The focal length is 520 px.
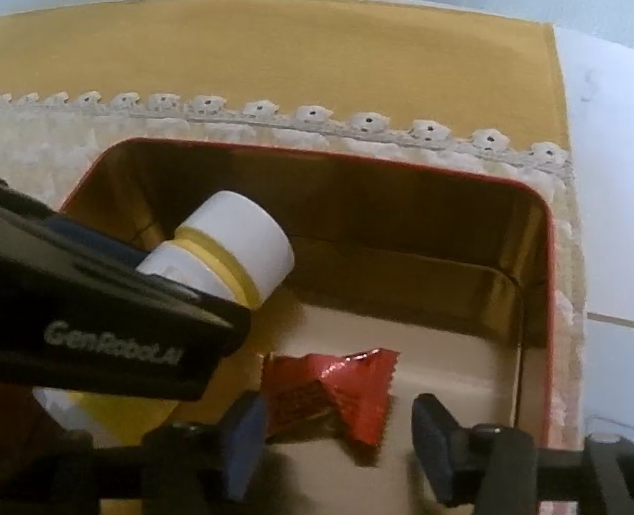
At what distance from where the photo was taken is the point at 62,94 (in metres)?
0.367

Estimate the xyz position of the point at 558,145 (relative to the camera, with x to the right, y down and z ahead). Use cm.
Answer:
(13.8, -6.6, 27.8)

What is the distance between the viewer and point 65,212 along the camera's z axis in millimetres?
191

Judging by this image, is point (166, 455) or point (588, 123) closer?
point (166, 455)

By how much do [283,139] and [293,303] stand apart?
4.35 inches

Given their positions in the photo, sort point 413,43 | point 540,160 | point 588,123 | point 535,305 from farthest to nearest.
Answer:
point 413,43 → point 588,123 → point 540,160 → point 535,305

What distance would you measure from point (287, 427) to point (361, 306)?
0.204 ft

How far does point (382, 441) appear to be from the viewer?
186mm

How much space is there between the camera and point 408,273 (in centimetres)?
22.3

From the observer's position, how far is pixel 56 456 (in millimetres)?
80

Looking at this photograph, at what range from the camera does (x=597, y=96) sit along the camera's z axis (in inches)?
12.26

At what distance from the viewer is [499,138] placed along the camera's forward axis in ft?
0.934

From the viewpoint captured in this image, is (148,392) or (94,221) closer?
(148,392)

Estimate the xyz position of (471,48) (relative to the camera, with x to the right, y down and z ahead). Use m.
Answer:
(0.108, -0.150, 0.347)

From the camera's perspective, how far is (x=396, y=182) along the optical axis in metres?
0.194

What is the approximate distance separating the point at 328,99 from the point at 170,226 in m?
0.135

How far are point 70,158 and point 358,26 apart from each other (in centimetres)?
22.7

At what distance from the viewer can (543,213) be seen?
0.169 m

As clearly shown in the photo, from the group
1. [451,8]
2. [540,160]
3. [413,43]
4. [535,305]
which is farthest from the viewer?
[451,8]

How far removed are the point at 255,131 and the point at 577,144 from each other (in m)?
0.190

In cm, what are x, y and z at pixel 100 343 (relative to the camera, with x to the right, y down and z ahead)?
(-3.6, 1.4, 8.2)

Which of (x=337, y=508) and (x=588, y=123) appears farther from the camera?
(x=588, y=123)

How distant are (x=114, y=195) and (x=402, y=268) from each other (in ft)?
0.423
